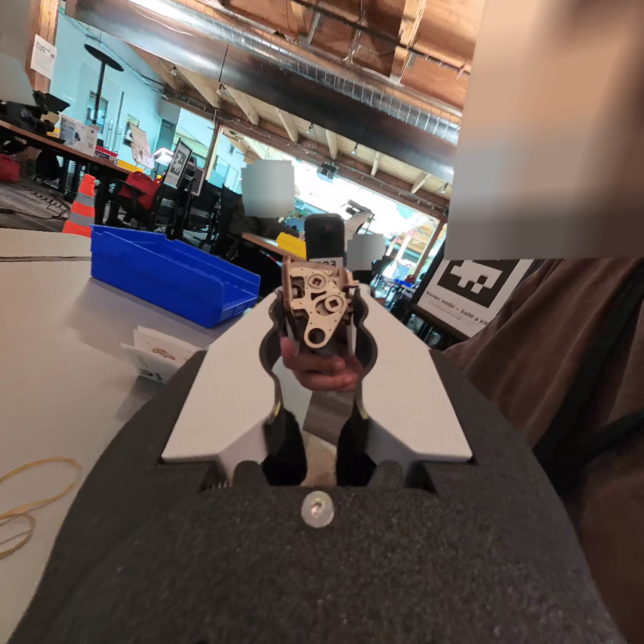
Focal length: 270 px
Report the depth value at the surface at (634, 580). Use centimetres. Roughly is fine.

About 15 centimeters

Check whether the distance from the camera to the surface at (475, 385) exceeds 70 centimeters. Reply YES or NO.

NO

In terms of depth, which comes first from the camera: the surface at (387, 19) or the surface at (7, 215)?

The surface at (7, 215)

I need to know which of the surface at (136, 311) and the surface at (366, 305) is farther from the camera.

The surface at (136, 311)

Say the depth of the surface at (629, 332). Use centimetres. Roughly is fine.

About 20 centimeters

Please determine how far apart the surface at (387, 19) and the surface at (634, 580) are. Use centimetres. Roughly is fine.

About 467 centimeters

